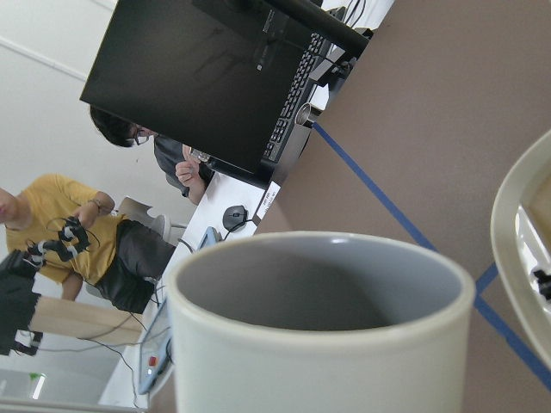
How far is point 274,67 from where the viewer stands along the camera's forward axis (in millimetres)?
726

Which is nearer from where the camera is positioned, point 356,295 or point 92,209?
point 356,295

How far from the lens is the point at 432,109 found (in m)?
0.449

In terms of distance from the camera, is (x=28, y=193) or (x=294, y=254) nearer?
(x=294, y=254)

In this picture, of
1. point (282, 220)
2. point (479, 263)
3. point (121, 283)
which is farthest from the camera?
point (121, 283)

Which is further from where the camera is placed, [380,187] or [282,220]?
[282,220]

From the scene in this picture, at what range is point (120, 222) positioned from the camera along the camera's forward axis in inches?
80.31

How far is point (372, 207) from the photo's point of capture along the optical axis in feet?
1.591

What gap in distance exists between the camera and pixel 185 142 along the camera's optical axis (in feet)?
2.237

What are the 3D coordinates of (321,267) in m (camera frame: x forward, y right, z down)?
(0.150, 0.017, 0.023)

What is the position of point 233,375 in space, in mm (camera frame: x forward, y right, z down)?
(87, -9, 37)

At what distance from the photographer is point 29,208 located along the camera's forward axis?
73.02 inches

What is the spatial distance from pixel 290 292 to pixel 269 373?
6.9cm

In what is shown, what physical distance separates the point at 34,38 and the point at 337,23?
6.923 feet

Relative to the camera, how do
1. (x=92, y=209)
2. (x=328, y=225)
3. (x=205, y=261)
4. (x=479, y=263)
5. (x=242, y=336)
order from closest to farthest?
1. (x=242, y=336)
2. (x=205, y=261)
3. (x=479, y=263)
4. (x=328, y=225)
5. (x=92, y=209)

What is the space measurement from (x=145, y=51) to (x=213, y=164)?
0.293 meters

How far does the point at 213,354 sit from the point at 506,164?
0.347 metres

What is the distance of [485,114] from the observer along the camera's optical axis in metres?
0.387

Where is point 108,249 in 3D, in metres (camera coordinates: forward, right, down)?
(1.937, -0.820, 0.218)

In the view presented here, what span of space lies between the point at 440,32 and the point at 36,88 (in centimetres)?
238.8

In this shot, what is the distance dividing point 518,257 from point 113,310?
170.2 centimetres

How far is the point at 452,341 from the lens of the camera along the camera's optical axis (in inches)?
3.60

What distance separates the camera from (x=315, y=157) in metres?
0.639
